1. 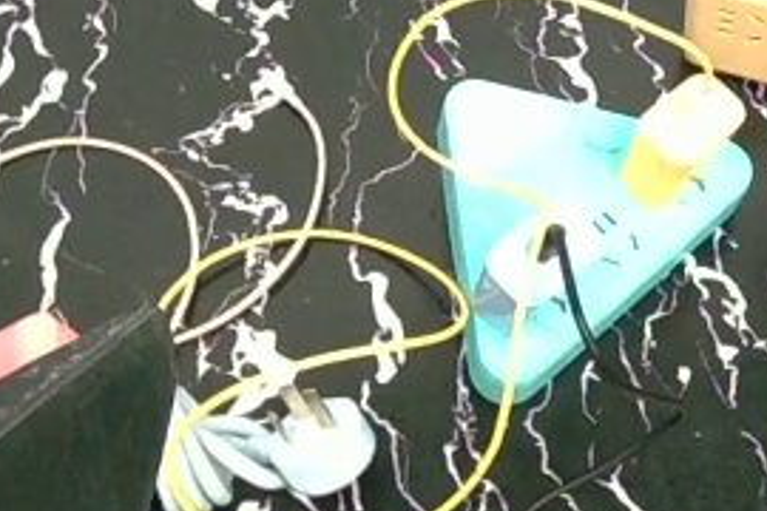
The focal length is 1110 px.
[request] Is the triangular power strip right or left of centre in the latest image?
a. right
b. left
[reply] a
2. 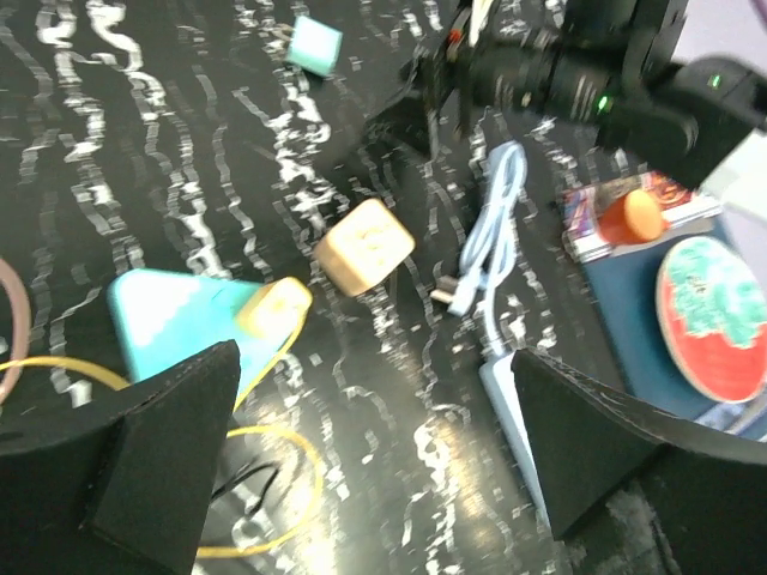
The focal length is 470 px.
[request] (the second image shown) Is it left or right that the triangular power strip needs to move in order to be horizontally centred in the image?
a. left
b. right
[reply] b
